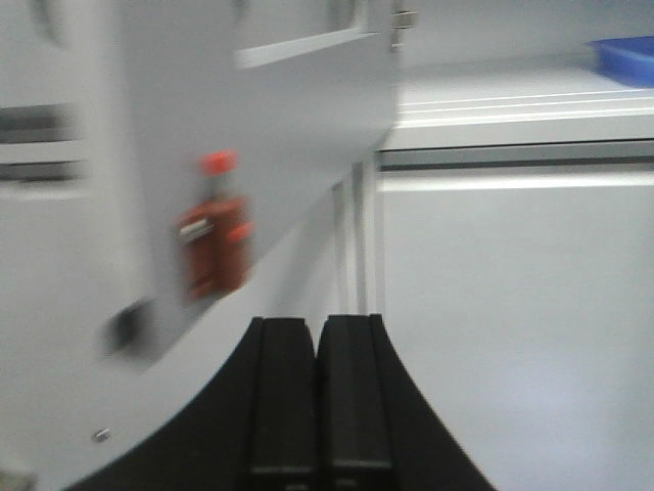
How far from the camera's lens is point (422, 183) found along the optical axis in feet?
1.821

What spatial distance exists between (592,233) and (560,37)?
0.498 m

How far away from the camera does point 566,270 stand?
560mm

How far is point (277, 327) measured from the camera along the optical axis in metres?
0.109

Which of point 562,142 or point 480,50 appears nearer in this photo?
point 562,142

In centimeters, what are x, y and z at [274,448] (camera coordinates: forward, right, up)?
(7.0, -0.6, -3.1)

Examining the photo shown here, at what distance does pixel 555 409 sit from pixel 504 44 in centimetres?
61.7

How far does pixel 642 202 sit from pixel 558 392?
25.7 centimetres

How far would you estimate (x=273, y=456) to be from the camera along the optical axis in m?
0.068

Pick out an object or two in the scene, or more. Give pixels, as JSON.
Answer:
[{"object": "red latch", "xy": [214, 247]}]

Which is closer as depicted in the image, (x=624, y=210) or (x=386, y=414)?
(x=386, y=414)

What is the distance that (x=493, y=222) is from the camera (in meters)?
0.552

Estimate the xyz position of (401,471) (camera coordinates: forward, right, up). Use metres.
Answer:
(0.065, 0.011, -0.032)

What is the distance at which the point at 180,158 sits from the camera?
6.43 inches

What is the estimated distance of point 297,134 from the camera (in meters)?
0.266

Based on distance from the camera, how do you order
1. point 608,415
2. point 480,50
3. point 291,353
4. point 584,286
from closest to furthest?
point 291,353, point 584,286, point 608,415, point 480,50

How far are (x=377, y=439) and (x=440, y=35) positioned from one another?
95.4cm

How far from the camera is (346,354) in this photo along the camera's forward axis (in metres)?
0.094
